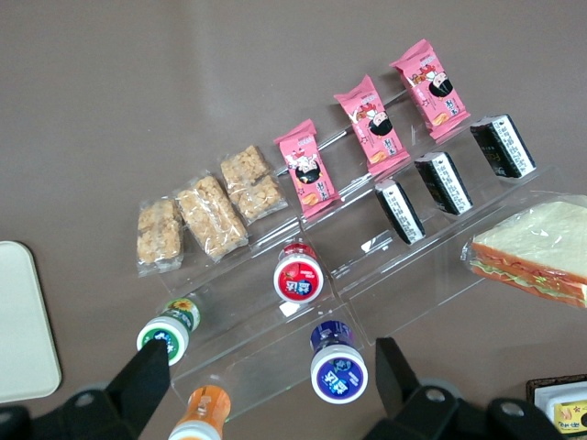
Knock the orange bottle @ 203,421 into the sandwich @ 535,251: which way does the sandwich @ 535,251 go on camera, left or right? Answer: right
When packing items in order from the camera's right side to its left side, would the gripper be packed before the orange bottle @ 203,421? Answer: yes
